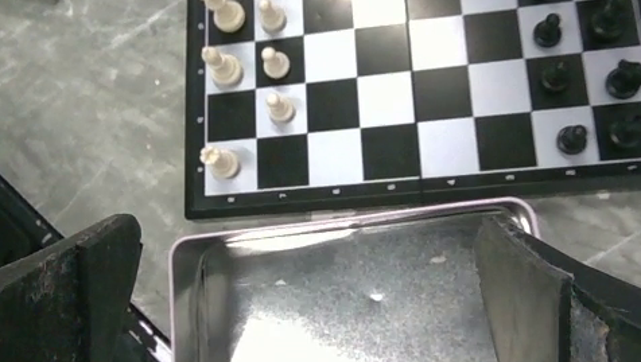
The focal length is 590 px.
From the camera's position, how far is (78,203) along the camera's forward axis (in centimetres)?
38.8

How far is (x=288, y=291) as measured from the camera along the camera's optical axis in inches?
13.55

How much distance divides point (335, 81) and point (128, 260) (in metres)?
0.226

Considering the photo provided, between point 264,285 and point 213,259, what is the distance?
3.5 cm

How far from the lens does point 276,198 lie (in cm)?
34.3

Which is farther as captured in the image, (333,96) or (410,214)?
(333,96)

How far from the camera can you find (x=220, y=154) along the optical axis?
0.333 meters

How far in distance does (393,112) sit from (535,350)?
0.242 metres

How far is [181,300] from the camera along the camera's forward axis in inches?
12.79

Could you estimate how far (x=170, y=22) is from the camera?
0.400 metres

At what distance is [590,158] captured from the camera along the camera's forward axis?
31.1cm

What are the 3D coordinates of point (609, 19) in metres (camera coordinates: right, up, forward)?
(0.157, 0.088, 0.311)

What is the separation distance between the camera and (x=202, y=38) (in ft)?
1.223

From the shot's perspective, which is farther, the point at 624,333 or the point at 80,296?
the point at 80,296

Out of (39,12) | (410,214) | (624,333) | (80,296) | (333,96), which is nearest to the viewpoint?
(624,333)

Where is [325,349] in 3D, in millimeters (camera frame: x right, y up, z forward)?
(3, -95, 334)

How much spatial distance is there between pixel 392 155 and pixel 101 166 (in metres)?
0.195

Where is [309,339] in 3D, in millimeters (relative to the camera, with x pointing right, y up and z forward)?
(-7, -91, 337)

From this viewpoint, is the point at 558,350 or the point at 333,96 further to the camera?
the point at 333,96

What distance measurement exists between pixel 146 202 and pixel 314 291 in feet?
0.410

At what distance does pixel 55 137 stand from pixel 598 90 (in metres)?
0.346

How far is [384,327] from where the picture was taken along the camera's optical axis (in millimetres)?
330

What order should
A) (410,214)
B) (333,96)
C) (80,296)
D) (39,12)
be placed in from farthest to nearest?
1. (39,12)
2. (333,96)
3. (410,214)
4. (80,296)
